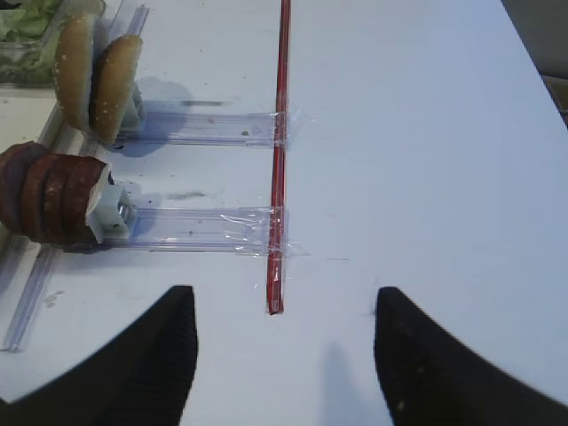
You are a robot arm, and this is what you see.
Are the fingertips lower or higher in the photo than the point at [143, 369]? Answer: higher
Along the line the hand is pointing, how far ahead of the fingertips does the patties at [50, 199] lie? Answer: 14.7 centimeters
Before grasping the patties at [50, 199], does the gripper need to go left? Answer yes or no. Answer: yes
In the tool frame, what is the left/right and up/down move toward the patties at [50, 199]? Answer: 14.1 centimeters left, then 2.2 centimeters down
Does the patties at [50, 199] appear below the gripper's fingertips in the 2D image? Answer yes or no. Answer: no
